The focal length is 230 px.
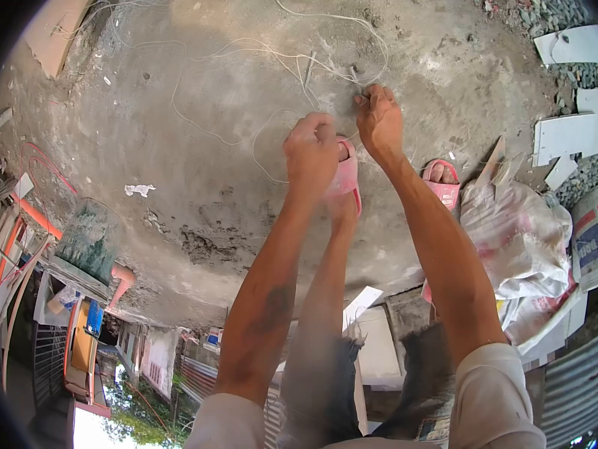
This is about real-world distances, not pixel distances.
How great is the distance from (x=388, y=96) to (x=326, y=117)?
0.345ft

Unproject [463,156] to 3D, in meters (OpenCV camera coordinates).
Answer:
(0.380, -0.163, 0.418)

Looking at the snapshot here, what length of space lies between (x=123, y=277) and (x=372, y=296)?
1482mm

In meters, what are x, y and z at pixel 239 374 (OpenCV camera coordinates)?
(-0.068, 0.161, 0.206)

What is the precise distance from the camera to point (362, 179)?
1.710ft

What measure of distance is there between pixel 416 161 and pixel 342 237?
24.2 cm

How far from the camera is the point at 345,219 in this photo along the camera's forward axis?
48.3 centimetres

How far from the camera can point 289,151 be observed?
28.2cm

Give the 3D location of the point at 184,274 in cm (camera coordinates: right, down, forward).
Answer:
(-63.8, 27.0, 114.4)

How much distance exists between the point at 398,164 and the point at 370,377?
5.154 feet

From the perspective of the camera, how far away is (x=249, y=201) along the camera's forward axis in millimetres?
611

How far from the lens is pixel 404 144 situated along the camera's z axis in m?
0.43

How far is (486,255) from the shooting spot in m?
0.47

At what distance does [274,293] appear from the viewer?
248 millimetres

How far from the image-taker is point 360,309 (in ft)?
3.28

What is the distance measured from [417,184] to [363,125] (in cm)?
12.5

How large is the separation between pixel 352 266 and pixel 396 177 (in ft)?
1.97

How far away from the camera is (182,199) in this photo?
618 mm
